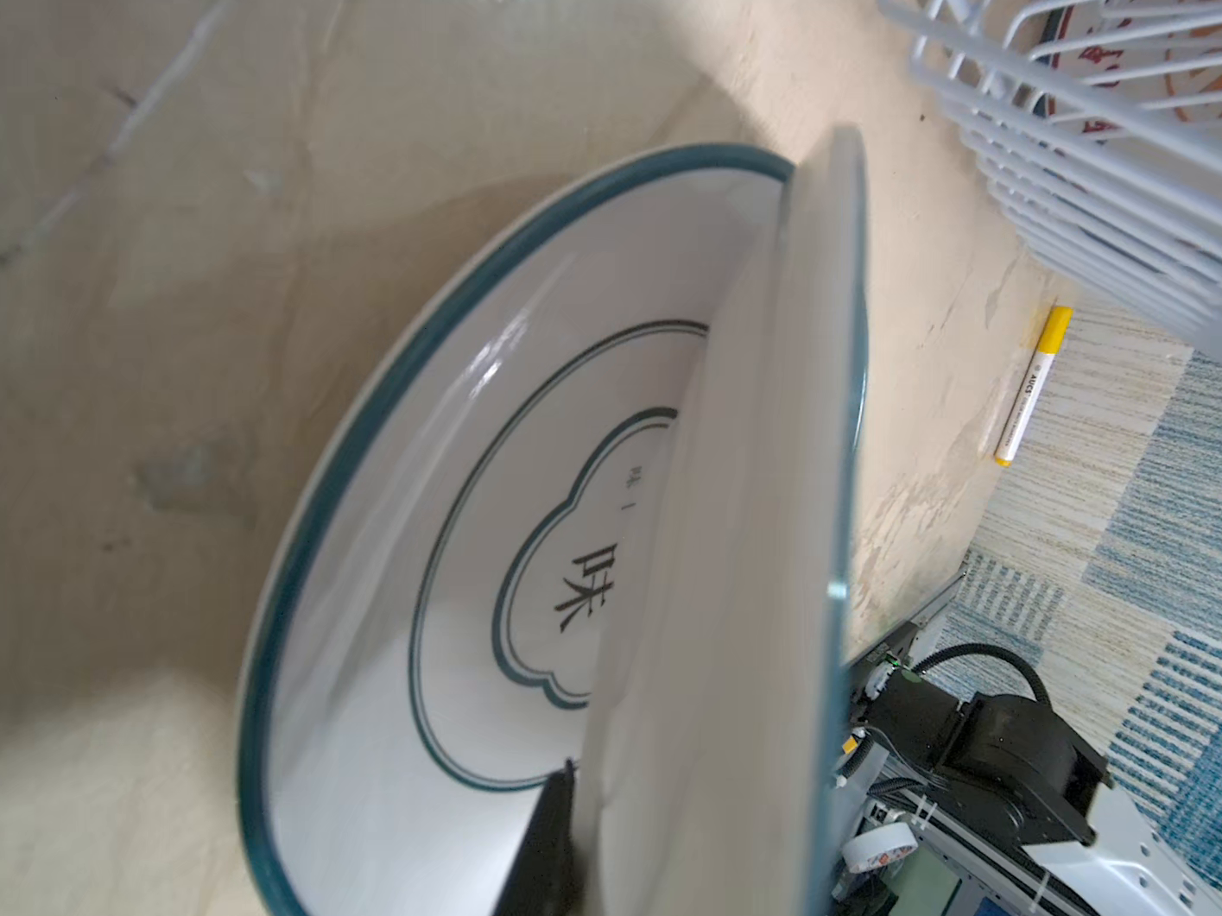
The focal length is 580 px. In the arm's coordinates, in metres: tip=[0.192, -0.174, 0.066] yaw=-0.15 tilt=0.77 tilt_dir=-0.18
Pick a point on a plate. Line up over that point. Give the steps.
Plate: at (720, 798)
Spot straight below the gripper: (442, 646)
Gap right in the image ≈ -0.006 m (measured in the arm's xy plane; from this camera angle, the point appears right of the landing spot)
Gap up in the image ≈ 0.034 m (measured in the arm's xy plane; from this camera angle, the point appears below the landing spot)
Image right, in the arm's axes = (cos(yaw), sin(yaw)) = (cos(-0.15), sin(-0.15)) = (0.989, -0.149)
Image up, in the arm's axes = (-sin(yaw), cos(yaw)) = (0.149, 0.989)
Move = gap right × image right + gap up × image up = -0.006 × (0.989, -0.149) + 0.034 × (0.149, 0.989) = (-0.001, 0.035) m
Goal = tip + move = (0.192, -0.174) + (-0.001, 0.035) = (0.191, -0.139) m
Distance to move = √((-0.001)² + 0.035²) = 0.035 m
Lined up before moving (within 0.02 m)? 0.035 ≥ 0.02, so no
